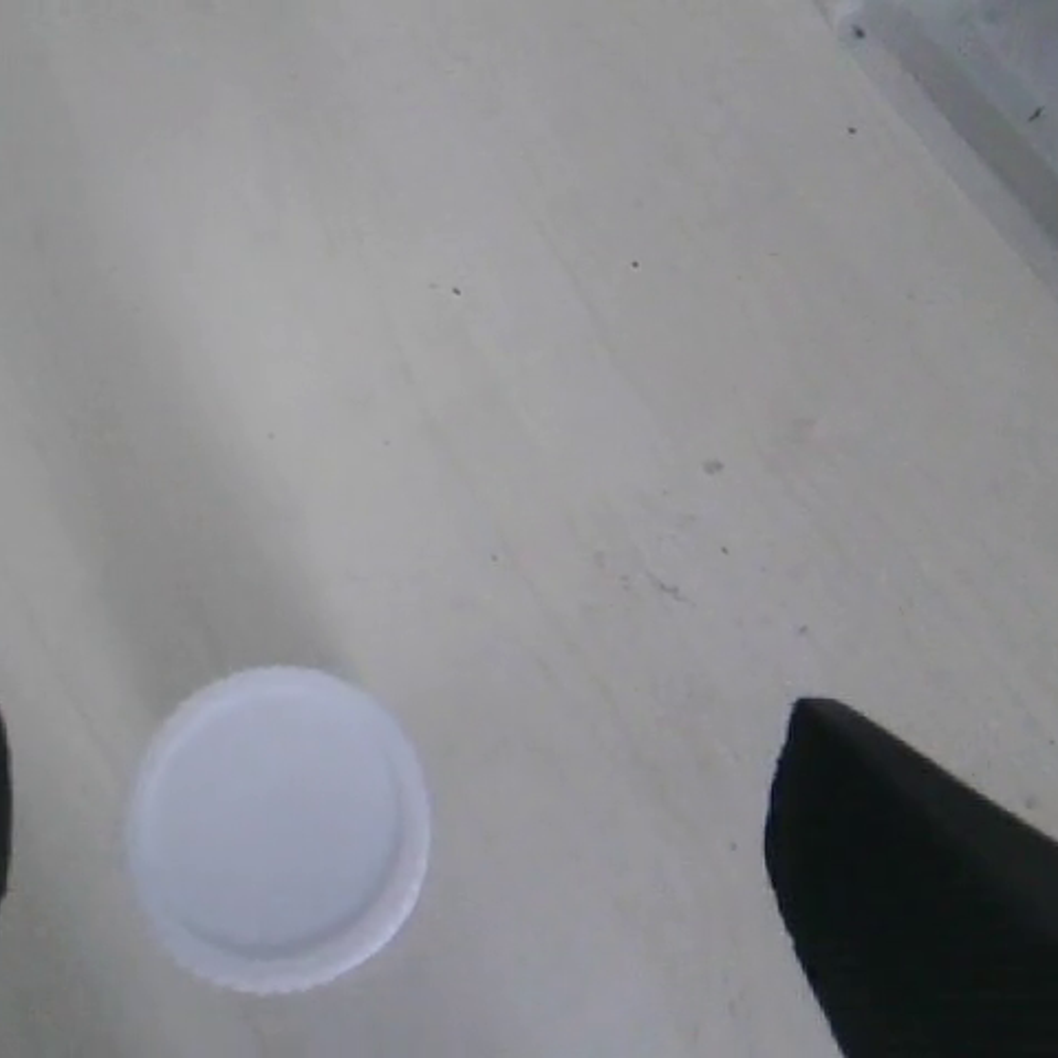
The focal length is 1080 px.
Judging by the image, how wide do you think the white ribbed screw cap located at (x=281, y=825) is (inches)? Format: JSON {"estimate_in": 1.4}
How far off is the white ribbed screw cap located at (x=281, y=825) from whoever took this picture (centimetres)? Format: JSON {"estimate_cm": 12.5}
